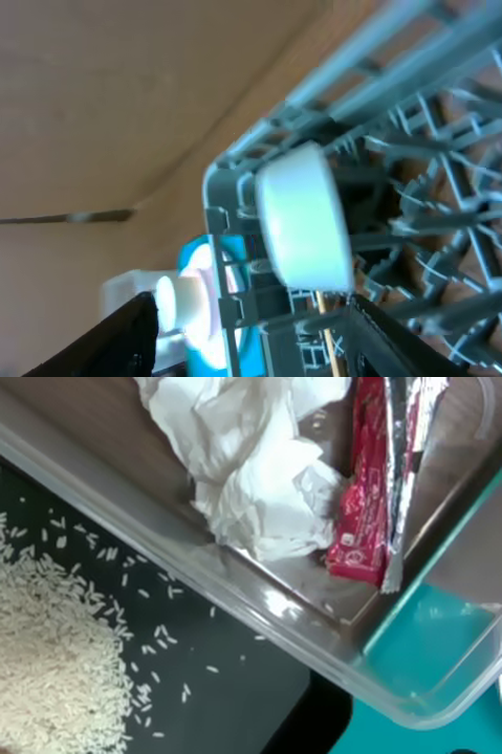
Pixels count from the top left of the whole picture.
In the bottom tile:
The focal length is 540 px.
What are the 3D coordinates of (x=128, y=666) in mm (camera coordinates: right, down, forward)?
(-68, 56, 291)

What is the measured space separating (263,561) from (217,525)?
2.8 cm

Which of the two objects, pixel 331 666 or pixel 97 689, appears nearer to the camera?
pixel 331 666

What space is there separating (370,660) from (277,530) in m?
0.09

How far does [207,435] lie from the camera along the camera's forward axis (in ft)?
0.82

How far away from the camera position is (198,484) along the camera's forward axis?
26.2 centimetres

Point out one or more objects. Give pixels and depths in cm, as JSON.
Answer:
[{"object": "tissue", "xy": [249, 396], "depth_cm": 24.6}, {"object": "black tray", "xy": [315, 715], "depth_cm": 30.8}]

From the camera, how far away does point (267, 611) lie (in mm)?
214

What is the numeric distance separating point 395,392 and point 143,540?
0.433 ft

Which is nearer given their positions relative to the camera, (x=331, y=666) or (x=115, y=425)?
(x=331, y=666)

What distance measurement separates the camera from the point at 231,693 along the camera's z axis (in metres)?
0.30

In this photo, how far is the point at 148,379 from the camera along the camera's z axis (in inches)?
10.06

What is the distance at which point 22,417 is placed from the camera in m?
0.25

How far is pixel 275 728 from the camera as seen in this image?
31.2 cm

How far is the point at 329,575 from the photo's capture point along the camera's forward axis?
29.6 cm

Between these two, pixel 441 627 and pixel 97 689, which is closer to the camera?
pixel 441 627

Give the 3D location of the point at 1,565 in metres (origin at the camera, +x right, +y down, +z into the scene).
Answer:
(-0.132, 0.000, 0.270)

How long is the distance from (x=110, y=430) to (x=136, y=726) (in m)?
0.16
